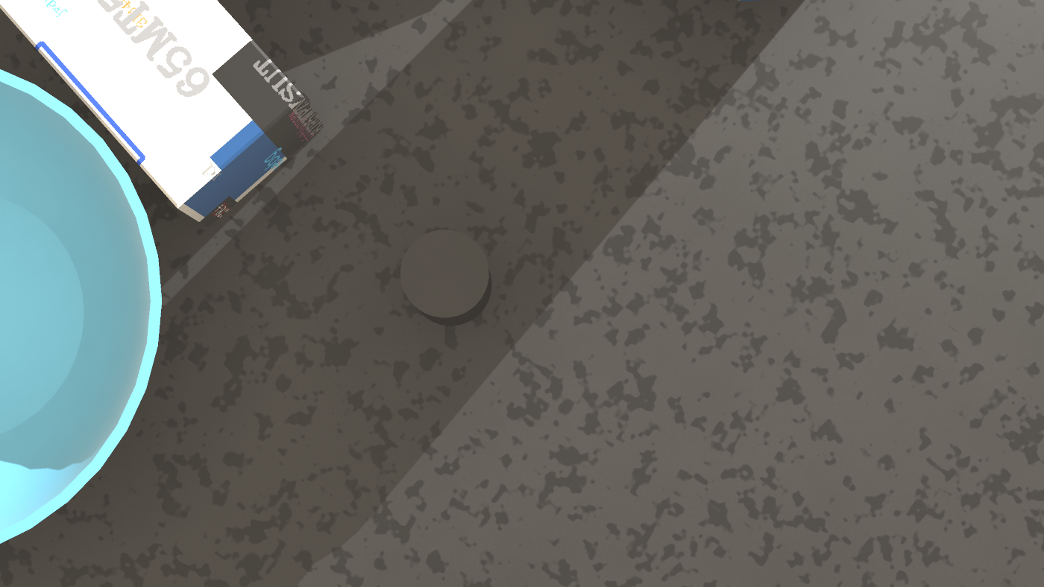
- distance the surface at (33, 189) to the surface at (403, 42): 12 centimetres
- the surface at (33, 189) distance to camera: 41 centimetres
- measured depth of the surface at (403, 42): 43 centimetres
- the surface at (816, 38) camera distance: 43 centimetres
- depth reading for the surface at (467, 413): 42 centimetres
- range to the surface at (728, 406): 42 centimetres
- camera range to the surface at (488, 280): 39 centimetres
